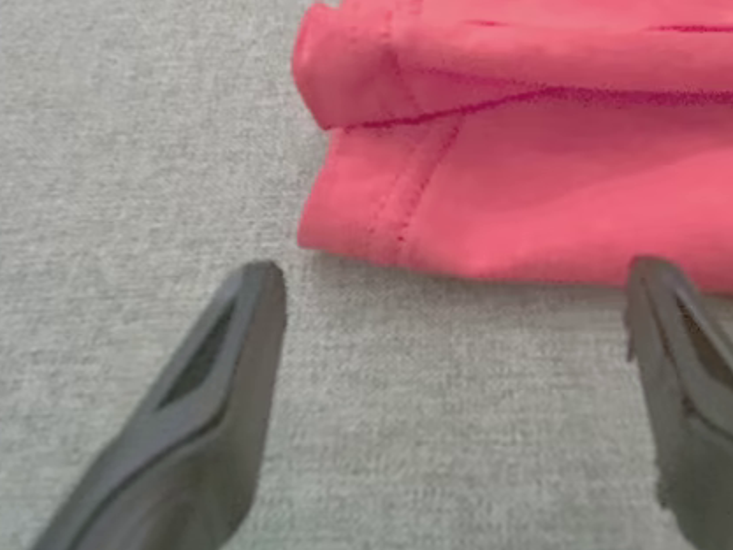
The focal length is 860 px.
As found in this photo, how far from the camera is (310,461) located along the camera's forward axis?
0.13 m

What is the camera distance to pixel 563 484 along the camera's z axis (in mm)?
119

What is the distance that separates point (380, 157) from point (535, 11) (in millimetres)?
41

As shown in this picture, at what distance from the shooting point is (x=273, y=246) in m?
0.16

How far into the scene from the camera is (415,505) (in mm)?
121

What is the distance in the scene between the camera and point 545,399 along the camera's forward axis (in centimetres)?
12.7

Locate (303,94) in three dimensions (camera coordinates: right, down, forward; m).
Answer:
(-0.011, -0.033, 0.160)

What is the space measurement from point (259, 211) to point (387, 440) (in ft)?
0.18

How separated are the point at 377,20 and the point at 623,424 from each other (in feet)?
0.27

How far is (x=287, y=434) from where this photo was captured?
131 millimetres

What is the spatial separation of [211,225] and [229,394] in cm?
8.1

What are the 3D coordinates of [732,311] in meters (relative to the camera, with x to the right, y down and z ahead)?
(0.058, 0.006, 0.133)

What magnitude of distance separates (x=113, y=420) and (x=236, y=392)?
5.9 centimetres

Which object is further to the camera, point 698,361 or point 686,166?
point 686,166

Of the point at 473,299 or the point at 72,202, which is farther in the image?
the point at 72,202

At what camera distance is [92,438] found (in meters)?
0.14

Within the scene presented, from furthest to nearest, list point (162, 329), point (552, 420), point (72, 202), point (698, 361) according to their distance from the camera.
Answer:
1. point (72, 202)
2. point (162, 329)
3. point (552, 420)
4. point (698, 361)

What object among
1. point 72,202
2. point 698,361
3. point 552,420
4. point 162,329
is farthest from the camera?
point 72,202

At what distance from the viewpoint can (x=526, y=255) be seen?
5.42 inches

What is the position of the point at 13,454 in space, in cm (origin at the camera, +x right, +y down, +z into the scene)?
(-5.3, 2.7, 13.7)

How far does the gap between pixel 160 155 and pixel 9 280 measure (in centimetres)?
3.7

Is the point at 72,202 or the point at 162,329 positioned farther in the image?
the point at 72,202

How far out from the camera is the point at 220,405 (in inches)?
3.26
